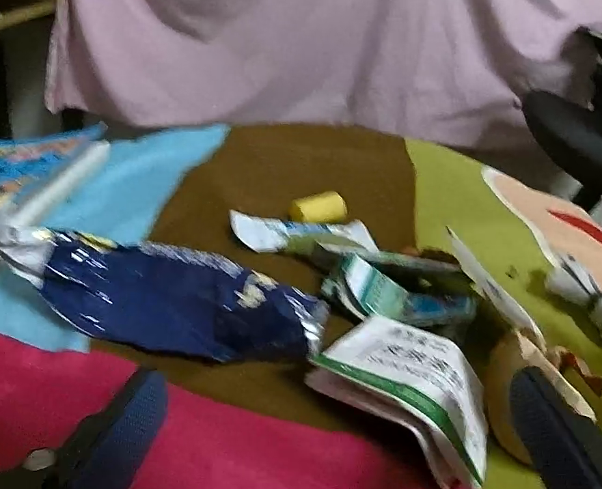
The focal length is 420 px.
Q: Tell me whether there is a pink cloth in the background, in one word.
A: Yes
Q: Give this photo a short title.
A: Wrappers on a Colourful Cloth
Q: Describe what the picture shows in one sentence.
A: Crumpled wrappers, a folded printed packet and a small yellow cylinder lie on a multicoloured cloth, with a pink cloth hanging behind.
Q: The torn white wrapper near [292, 232] — depth? Round it.
A: 8 inches
Q: camera to the crumpled dark blue snack bag near [181, 304] distance pls
Round it.
A: 6 inches
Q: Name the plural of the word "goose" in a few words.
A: The plural is "geese"
Q: Depth estimate for the green carton near [387, 289], please. Round it.
A: 7 inches
Q: Estimate, in the real 3D scene, the distance from the white-and-green paper pack near [413, 393] to the green carton near [387, 289]. Round it.
A: 3 inches
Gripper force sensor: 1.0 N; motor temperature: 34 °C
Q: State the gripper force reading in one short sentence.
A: The gripper force is 1.0 N.
